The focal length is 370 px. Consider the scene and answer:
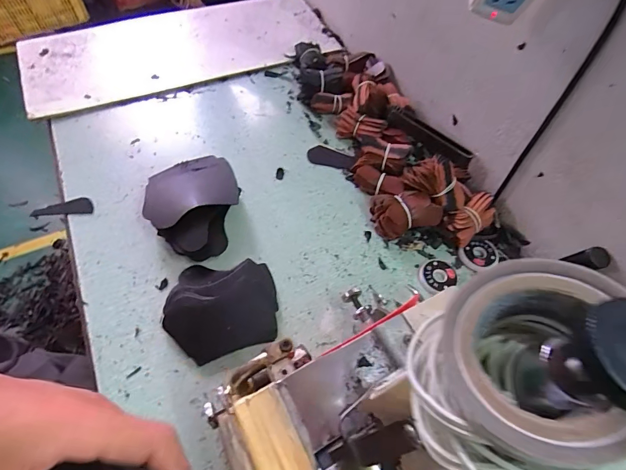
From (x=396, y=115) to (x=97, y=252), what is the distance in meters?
0.47

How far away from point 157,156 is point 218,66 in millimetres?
217

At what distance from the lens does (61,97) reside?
57.4cm

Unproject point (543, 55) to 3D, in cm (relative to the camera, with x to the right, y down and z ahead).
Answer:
(25.3, -19.6, 40.5)

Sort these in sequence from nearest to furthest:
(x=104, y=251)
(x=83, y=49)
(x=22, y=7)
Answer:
(x=104, y=251)
(x=83, y=49)
(x=22, y=7)

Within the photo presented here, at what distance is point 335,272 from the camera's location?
48.1cm

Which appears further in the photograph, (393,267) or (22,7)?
(22,7)

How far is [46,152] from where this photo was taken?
1541mm

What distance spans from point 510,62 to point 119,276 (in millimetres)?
528

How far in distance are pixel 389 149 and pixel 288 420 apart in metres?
0.40

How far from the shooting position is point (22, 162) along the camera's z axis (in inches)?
58.52

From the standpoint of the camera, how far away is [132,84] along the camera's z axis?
0.62 metres

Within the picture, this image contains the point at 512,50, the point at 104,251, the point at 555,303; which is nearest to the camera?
the point at 555,303

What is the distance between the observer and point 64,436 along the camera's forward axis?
0.18 meters

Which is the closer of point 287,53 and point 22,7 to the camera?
point 287,53

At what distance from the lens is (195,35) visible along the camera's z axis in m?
0.69

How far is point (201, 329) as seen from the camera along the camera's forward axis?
0.42 meters

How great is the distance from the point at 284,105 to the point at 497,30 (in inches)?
13.62

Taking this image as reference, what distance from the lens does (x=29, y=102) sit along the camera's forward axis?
22.31 inches

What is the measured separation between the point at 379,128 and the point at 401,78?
163mm

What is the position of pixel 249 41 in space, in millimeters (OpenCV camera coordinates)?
(-120, -366, 699)

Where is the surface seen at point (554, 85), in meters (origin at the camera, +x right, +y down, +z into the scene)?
(0.282, -0.174, 0.431)

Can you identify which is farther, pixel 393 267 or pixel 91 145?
pixel 91 145
